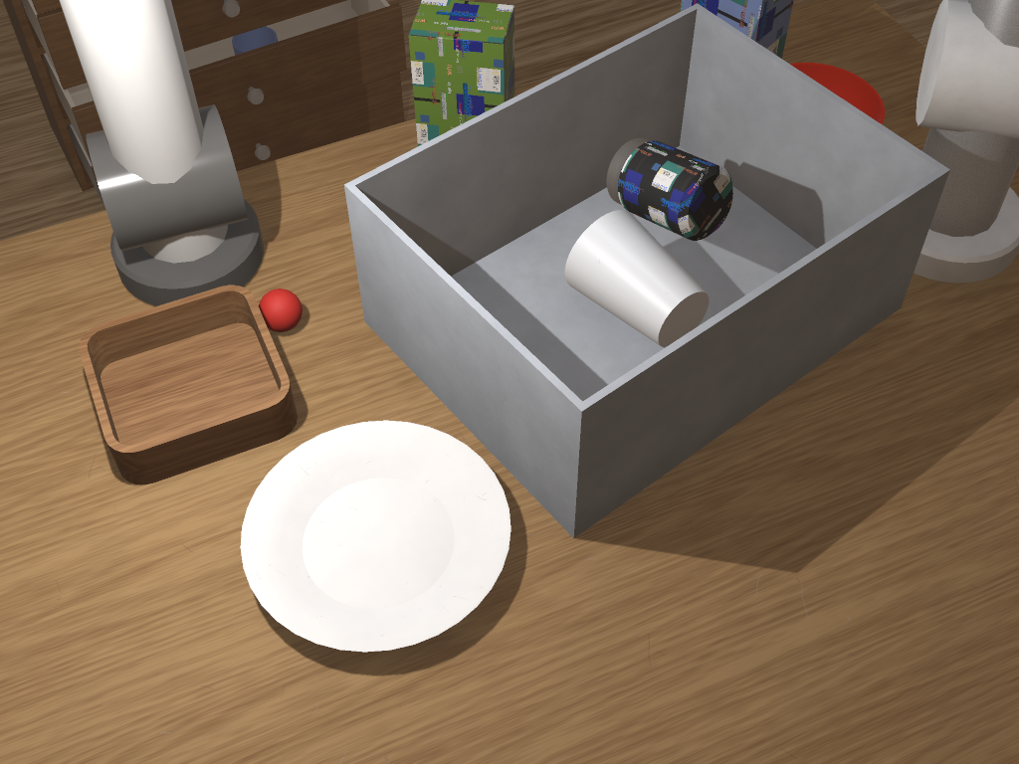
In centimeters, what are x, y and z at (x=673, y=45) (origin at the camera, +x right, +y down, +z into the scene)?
(15.6, -32.0, 117.6)

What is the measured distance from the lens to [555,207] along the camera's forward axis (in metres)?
1.221

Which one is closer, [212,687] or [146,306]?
[212,687]

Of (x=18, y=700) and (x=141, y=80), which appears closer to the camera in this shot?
(x=18, y=700)

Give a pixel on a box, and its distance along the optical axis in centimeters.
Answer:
(460, 63), 118.7 centimeters

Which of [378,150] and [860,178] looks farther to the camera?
[378,150]

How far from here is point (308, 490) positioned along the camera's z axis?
1.022m

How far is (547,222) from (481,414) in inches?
10.90

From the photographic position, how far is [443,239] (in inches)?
44.76

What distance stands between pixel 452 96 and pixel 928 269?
48.7 cm

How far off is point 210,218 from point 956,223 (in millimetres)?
685

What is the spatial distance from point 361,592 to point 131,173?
414 mm

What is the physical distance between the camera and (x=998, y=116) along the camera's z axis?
40.92 inches

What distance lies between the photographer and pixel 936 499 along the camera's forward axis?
102.2 cm

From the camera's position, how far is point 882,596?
3.173 feet

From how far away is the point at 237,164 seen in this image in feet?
7.281

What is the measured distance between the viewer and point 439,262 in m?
1.155

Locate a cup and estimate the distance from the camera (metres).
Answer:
(635,279), 1.077 metres

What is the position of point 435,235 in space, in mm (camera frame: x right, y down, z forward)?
(-67, -133, 1126)
